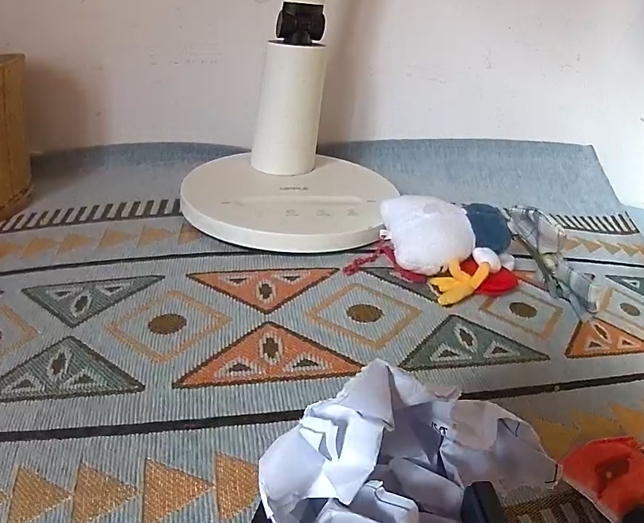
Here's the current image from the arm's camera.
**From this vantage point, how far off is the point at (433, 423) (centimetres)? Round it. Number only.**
11

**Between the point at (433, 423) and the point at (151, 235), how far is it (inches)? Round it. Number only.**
9

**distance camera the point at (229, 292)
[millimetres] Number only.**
251

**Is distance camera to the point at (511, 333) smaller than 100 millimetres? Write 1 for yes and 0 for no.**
0

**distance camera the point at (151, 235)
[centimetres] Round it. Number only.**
30

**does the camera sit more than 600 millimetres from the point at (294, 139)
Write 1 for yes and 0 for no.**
0

